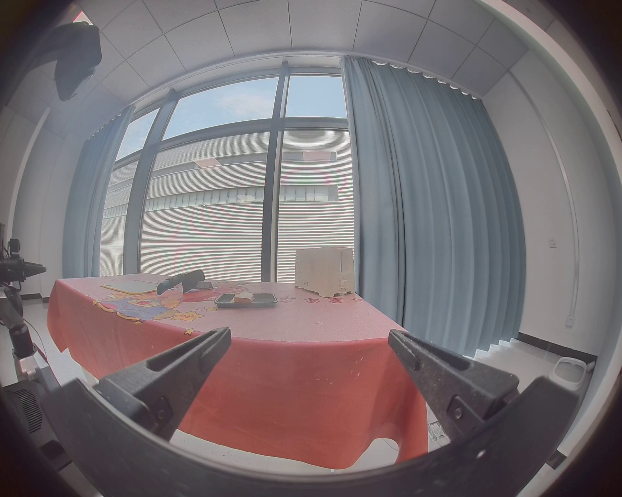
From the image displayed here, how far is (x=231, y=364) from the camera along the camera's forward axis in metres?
0.212

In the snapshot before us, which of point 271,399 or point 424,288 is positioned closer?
point 271,399

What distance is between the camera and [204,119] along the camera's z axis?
127.6 centimetres

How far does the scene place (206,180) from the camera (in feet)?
4.049

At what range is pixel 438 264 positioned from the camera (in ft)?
3.175

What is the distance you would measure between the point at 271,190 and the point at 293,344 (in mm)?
1081

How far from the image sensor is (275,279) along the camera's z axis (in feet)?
3.715

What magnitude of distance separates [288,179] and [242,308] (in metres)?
1.038

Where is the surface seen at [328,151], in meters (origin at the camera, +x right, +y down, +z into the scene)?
(0.136, -0.749, 1.187)

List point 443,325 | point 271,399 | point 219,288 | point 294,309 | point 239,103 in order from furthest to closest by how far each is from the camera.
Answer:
point 239,103, point 443,325, point 219,288, point 294,309, point 271,399

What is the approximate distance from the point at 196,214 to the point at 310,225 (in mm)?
960

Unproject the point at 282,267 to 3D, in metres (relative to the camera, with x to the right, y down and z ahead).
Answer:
(-0.199, 0.128, 1.156)

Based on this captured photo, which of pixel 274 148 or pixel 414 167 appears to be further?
pixel 274 148

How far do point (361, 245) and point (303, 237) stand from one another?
1.319 ft

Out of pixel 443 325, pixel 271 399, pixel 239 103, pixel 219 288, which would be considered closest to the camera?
pixel 271 399

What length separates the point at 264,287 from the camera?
68.8 centimetres

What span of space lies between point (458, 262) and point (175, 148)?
2690 millimetres

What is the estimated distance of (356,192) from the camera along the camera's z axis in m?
0.990

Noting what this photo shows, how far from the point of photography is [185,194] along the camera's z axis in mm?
1239

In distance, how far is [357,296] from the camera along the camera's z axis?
0.528 meters

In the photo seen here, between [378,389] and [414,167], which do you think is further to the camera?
[414,167]

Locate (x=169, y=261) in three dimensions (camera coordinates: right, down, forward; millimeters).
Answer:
(-1250, 109, 1225)

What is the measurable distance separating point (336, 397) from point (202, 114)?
2293 millimetres
